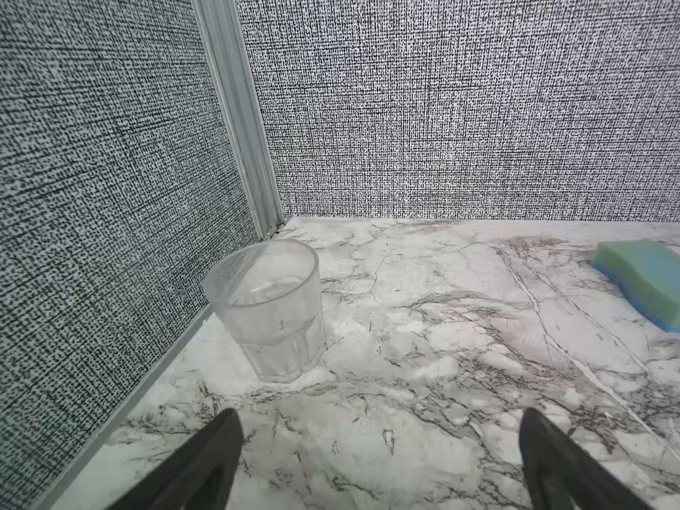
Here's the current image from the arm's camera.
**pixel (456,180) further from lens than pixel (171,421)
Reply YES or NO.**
YES

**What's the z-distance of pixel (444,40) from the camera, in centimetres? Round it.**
From where the picture was taken, pixel (444,40) is about 38cm away.

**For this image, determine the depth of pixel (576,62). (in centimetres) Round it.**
The image puts pixel (576,62) at a depth of 36cm.

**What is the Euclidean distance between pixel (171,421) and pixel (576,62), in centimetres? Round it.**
The vector from pixel (171,421) to pixel (576,62) has a length of 59cm.

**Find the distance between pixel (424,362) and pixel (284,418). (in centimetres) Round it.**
As the crow flies, pixel (424,362) to pixel (284,418) is 12cm.

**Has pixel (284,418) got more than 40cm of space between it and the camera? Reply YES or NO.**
NO

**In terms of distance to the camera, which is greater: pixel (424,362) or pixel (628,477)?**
Checking pixel (424,362) against pixel (628,477), the farther from the camera turns out to be pixel (424,362).

